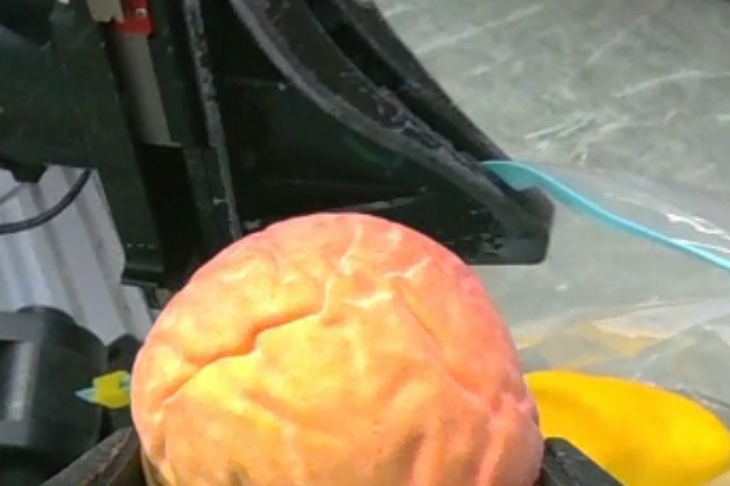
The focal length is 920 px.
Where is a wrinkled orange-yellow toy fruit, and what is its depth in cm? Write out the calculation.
Location: (332, 410)
Endpoints: (136, 429), (537, 429)
Span in pixels = 537 - 136 = 401 px
Physical span ~ 5.5 cm
Distance = focal length * physical span / span in pixels = 920 * 5.5 / 401 = 12.6 cm
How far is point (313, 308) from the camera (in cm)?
12.3
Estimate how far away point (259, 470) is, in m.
0.117
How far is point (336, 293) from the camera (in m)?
0.124
